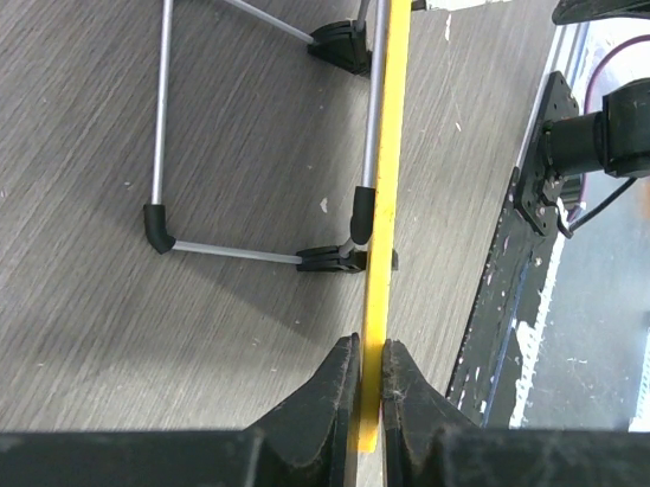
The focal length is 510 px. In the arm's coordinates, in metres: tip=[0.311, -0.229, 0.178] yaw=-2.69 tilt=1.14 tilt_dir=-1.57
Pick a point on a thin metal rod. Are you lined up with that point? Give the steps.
Thin metal rod: at (303, 36)
Where the gripper would land if lowered straight down: (150, 340)
Offset right in the image ≈ 0.089 m
Offset up in the image ≈ 0.201 m
Image right, in the arm's axes = (cos(yaw), sin(yaw)) = (cos(-2.69), sin(-2.69)) = (-0.900, -0.436)
Image up, in the arm's axes = (-sin(yaw), cos(yaw)) = (0.436, -0.900)
Move = offset right × image right + offset up × image up = 0.089 × (-0.900, -0.436) + 0.201 × (0.436, -0.900) = (0.008, -0.220) m
Target = tip + move = (0.311, -0.229) + (0.008, -0.220) = (0.319, -0.449) m
Length of the move = √(0.008² + (-0.220)²) = 0.220 m
Lined up (within 0.02 m)? 0.220 ≥ 0.02, so no
